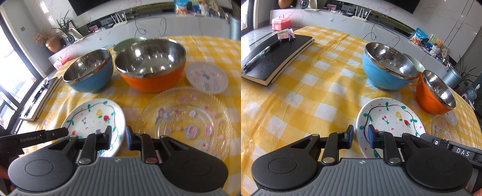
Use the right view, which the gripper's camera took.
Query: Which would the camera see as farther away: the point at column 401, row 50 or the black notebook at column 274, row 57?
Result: the point at column 401, row 50
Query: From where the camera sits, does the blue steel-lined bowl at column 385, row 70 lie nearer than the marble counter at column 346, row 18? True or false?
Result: True.
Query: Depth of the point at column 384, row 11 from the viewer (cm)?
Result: Its depth is about 114.5 cm.
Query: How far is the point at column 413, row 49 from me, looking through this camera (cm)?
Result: Looks like 125.1 cm.
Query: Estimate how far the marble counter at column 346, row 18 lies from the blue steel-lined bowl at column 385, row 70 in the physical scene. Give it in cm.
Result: Looks like 135.6 cm.
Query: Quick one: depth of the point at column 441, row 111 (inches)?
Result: The point at column 441, row 111 sits about 8.4 in away.
